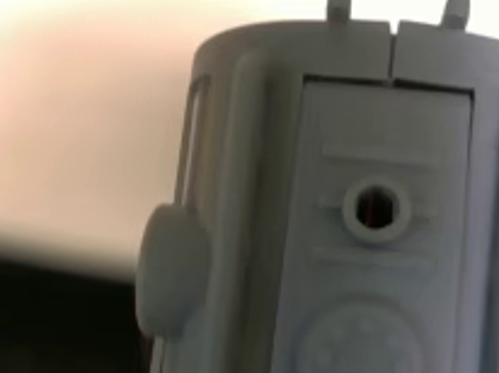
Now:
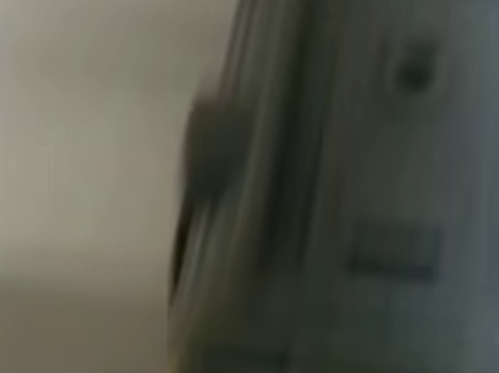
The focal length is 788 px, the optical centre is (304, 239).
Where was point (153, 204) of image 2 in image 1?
hidden
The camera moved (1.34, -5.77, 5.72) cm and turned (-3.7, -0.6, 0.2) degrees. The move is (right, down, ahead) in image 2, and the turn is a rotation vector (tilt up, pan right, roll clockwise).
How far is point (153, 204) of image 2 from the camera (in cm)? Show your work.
Same point in image 1: hidden, so can't triangulate
Estimated depth ≈ 14.8 cm
